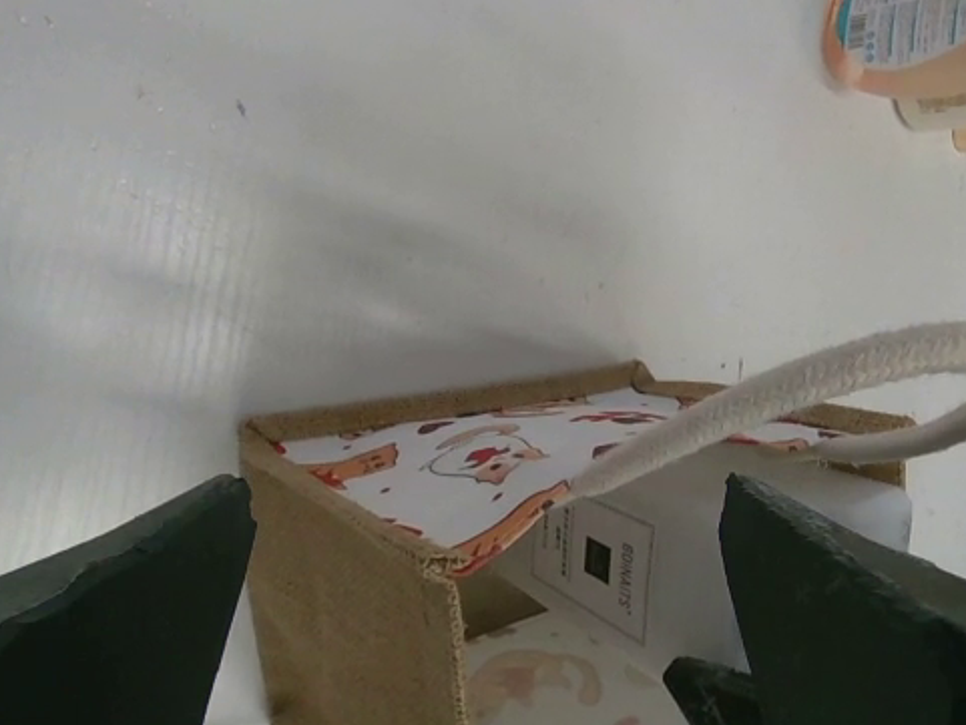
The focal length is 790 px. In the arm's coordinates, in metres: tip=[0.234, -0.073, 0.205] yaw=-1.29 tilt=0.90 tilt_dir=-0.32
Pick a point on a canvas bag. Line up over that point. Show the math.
Canvas bag: pixel (368, 611)
Where the gripper would land: (211, 364)
Offset right in the image ≈ 0.015 m
Offset up in the image ≈ -0.065 m
Image right, in the arm's axes = (cos(yaw), sin(yaw)) = (cos(-1.29), sin(-1.29)) = (0.277, -0.961)
Image up, in the arm's axes = (-sin(yaw), cos(yaw)) = (0.961, 0.277)
Move = offset right × image right + offset up × image up = 0.015 × (0.277, -0.961) + (-0.065) × (0.961, 0.277) = (-0.058, -0.032) m
New position = tip + move = (0.234, -0.073) + (-0.058, -0.032) = (0.176, -0.105) m
Length of the move = √((-0.058)² + (-0.032)²) = 0.066 m
Lined up before moving (within 0.02 m)? 0.066 ≥ 0.02, so no
